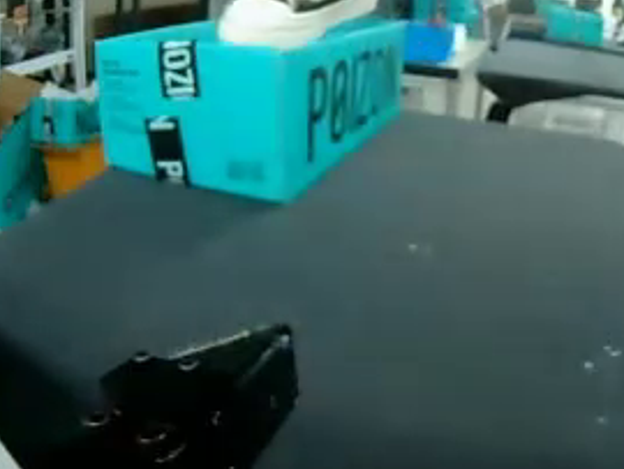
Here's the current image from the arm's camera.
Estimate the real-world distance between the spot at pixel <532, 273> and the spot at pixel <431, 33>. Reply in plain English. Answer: From the spot at pixel <532, 273> to the spot at pixel <431, 33> it is 1.313 metres.
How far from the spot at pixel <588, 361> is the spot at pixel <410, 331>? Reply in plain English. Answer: The distance of the spot at pixel <410, 331> from the spot at pixel <588, 361> is about 0.122 metres.
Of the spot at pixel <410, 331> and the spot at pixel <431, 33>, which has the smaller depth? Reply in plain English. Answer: Between the spot at pixel <431, 33> and the spot at pixel <410, 331>, the nearer to the camera turns out to be the spot at pixel <410, 331>.
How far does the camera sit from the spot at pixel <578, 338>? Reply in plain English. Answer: The depth of the spot at pixel <578, 338> is 0.297 metres.
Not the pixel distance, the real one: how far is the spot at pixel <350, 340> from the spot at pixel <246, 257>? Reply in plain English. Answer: In the real scene, the spot at pixel <350, 340> and the spot at pixel <246, 257> are separated by 0.135 metres, point to point.
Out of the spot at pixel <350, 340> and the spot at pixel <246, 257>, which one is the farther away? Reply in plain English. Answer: Looking at the spot at pixel <350, 340> and the spot at pixel <246, 257>, the one further back is the spot at pixel <246, 257>.
